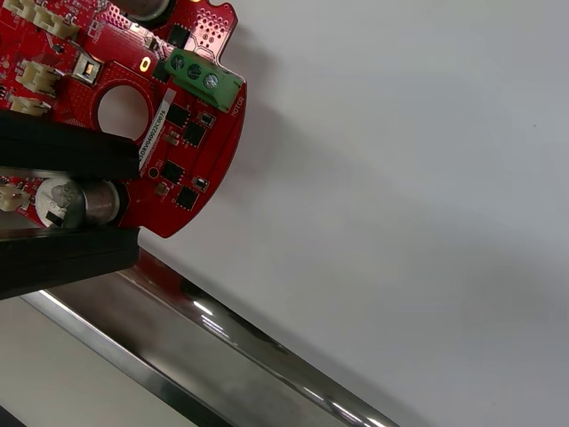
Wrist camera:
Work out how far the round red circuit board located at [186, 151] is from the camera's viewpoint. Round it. roughly 10 centimetres
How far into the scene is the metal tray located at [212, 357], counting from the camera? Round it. roughly 13 centimetres
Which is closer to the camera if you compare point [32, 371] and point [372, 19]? point [372, 19]
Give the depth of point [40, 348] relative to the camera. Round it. roughly 18 centimetres
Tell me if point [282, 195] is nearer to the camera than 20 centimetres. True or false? true
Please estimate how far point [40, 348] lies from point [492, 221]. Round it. roughly 22 centimetres
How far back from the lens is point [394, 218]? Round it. roughly 12 centimetres
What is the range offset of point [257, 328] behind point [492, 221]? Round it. roughly 3 centimetres
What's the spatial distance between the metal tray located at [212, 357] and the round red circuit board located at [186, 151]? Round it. roughly 8 centimetres
